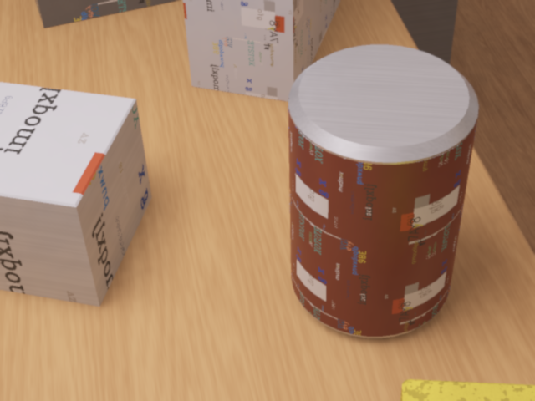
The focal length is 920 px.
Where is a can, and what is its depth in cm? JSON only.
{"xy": [377, 186], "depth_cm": 34.3}
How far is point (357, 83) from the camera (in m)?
0.36
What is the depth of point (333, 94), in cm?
35.9
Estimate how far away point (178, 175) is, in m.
0.49
